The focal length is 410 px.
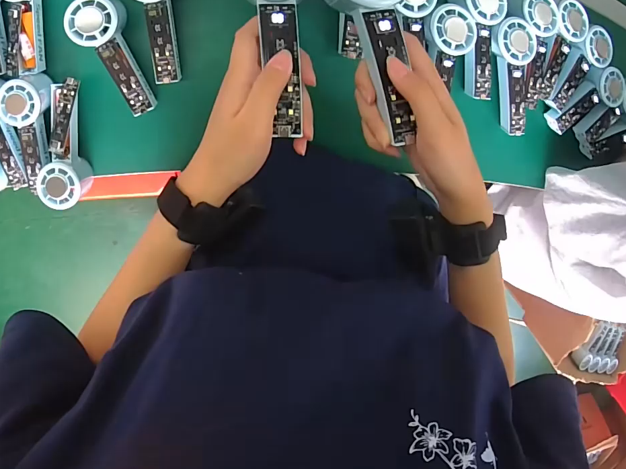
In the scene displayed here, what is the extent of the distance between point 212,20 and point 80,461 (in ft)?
1.517

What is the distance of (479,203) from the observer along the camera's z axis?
287 mm

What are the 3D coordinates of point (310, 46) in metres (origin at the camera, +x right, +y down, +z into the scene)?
(0.010, -0.215, 0.441)

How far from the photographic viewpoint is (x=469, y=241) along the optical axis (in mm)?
305

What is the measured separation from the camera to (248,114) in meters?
0.255

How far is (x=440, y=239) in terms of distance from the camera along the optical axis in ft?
1.091

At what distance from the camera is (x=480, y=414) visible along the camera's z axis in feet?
0.710

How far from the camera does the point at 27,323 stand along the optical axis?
245 mm

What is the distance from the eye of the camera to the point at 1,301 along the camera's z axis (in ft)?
3.991

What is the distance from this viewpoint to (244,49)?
0.266 metres

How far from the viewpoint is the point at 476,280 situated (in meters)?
0.317

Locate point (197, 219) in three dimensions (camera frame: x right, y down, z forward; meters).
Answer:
(-0.084, -0.011, 0.291)

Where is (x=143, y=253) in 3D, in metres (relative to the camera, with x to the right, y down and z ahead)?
(-0.129, 0.013, 0.296)
